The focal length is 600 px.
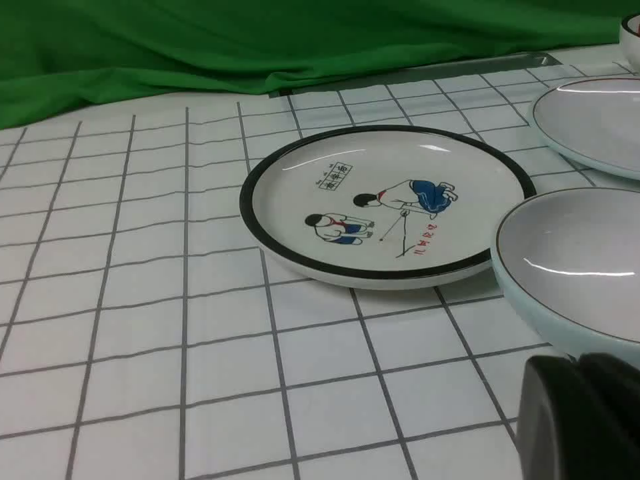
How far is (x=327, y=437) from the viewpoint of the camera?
0.270 metres

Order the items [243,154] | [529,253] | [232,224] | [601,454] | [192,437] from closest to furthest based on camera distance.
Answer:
1. [601,454]
2. [192,437]
3. [529,253]
4. [232,224]
5. [243,154]

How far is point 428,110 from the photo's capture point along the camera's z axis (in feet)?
1.793

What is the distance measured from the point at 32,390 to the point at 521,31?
547 mm

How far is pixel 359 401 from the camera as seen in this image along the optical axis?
28.5cm

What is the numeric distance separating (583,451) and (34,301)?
347 mm

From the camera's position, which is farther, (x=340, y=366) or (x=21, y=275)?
(x=21, y=275)

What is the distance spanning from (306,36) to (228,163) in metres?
0.179

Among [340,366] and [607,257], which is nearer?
[340,366]

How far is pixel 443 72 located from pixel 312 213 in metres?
0.290

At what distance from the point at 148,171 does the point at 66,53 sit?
0.591 feet

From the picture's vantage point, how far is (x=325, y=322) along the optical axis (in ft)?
1.084

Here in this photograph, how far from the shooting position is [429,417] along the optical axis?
0.900 ft

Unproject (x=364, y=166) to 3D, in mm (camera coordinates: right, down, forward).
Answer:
(34, -56, 457)

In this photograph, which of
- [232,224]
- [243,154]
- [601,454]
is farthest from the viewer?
[243,154]

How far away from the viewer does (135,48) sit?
1.906 ft

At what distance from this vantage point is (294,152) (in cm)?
45.3

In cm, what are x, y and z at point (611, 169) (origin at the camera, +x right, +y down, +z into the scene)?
(20.2, -4.9, 41.5)

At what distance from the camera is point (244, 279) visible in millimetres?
366

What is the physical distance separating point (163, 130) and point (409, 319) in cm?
32.6

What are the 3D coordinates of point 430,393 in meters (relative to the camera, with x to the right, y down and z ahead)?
(0.053, 0.074, 0.286)

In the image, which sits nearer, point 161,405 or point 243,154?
point 161,405

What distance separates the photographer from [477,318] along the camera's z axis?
0.325 metres
